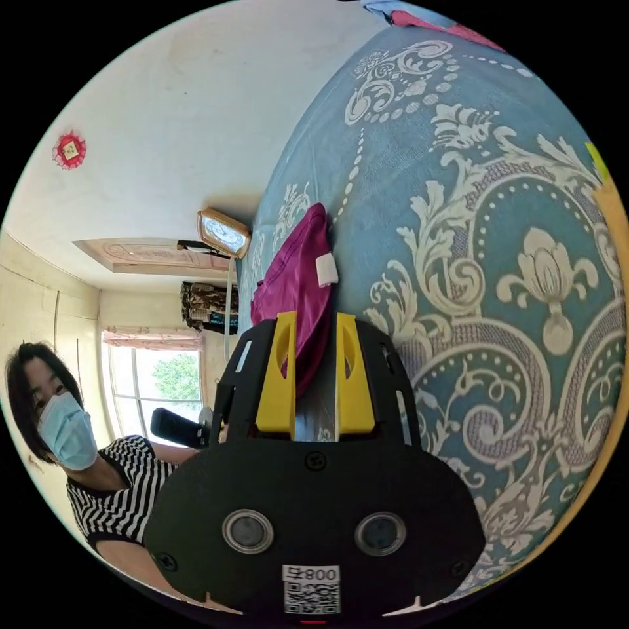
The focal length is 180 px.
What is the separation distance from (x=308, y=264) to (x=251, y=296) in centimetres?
75.7

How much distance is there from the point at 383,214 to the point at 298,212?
11.73 inches

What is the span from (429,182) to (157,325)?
164.49 inches

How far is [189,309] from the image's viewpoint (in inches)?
95.41

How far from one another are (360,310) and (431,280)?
8.8 centimetres

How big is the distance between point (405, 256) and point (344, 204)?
14.4 cm

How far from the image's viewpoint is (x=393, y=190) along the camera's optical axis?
15.1 centimetres

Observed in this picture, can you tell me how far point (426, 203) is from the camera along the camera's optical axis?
11.8 cm

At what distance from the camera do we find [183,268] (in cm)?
213.6

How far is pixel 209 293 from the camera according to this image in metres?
2.481

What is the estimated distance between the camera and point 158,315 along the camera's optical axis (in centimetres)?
278.6

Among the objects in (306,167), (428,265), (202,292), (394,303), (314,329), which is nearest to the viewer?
(428,265)

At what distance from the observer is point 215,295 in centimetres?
250.5

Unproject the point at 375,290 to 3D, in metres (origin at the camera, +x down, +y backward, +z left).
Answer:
(-0.029, -0.179, -0.058)

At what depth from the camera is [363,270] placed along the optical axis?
19.5 centimetres

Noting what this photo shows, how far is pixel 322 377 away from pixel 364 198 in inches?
9.67

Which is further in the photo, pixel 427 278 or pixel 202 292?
pixel 202 292

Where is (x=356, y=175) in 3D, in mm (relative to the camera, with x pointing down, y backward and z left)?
(-198, -203, -54)

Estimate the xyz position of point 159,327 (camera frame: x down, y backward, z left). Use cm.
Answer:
(14.9, -279.0, 307.7)

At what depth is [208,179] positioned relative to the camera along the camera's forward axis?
68.2 centimetres

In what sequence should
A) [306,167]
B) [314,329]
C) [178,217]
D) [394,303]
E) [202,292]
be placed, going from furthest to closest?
[202,292]
[178,217]
[306,167]
[314,329]
[394,303]

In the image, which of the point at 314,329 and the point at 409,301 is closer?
the point at 409,301

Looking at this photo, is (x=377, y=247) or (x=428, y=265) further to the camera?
(x=377, y=247)
